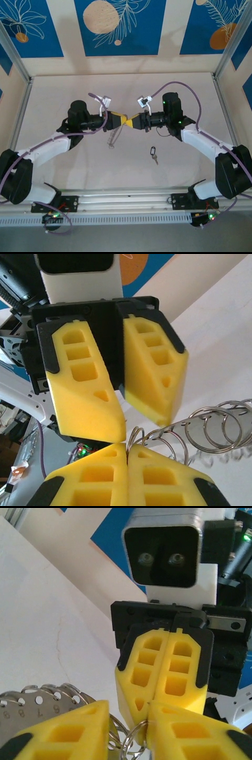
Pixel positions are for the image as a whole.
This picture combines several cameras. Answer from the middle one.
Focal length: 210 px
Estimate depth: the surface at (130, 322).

115 mm

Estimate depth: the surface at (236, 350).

398 mm

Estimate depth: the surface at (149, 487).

59 mm

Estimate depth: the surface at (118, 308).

124 mm

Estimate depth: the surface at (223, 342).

433 mm

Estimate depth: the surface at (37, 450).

782 mm

